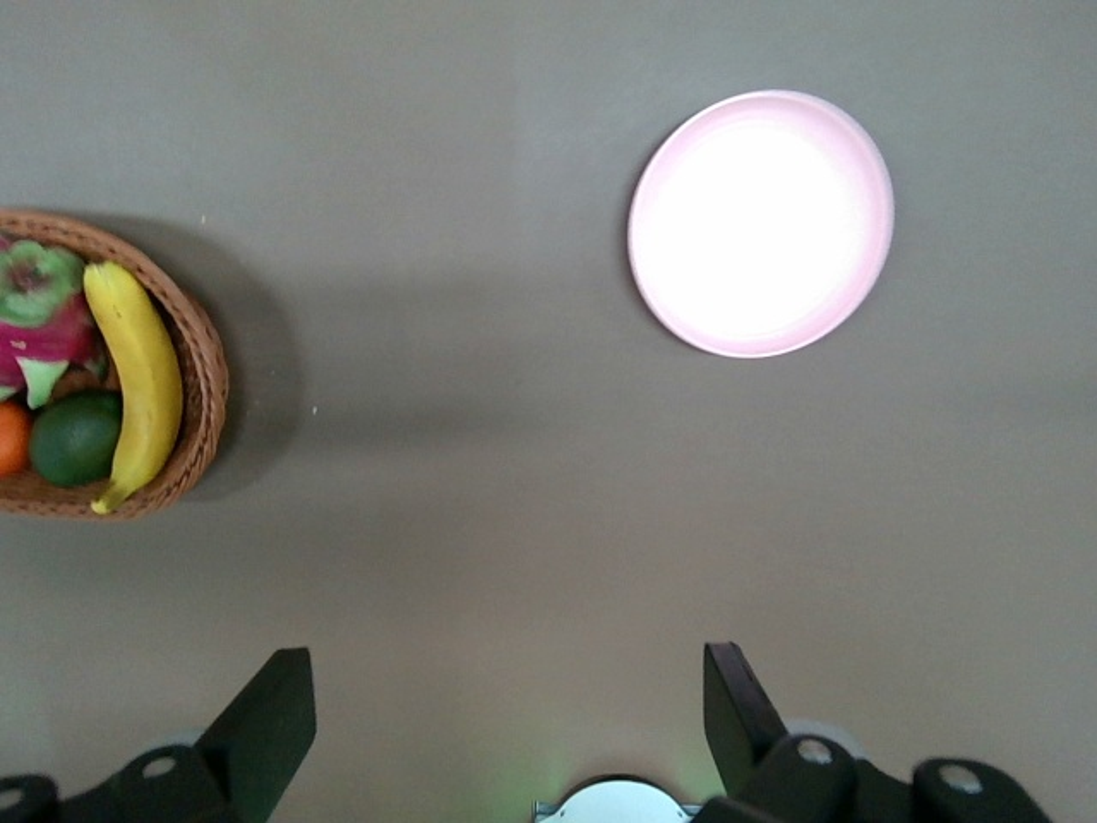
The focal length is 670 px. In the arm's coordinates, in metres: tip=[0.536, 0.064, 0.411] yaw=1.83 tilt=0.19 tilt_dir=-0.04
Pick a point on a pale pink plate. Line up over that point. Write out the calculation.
Pale pink plate: at (763, 225)
Spot straight below the gripper: (561, 342)
Offset right in the picture: about 0.158 m
Offset up in the picture: about 0.093 m
Picture right, in the arm's axes = (cos(yaw), sin(yaw)) = (cos(1.83), sin(1.83)) = (-0.256, 0.967)
Picture up, in the arm's axes = (-sin(yaw), cos(yaw)) = (-0.967, -0.256)
Move = offset right * picture right + offset up * picture up = 0.158 * (-0.256, 0.967) + 0.093 * (-0.967, -0.256) = (-0.130, 0.129) m
Target = tip + move = (0.536, 0.064) + (-0.130, 0.129) = (0.406, 0.193) m
Length of the move = sqrt((-0.130)^2 + 0.129^2) = 0.183 m
Lined up before moving (within 0.02 m)? 0.183 >= 0.02, so no
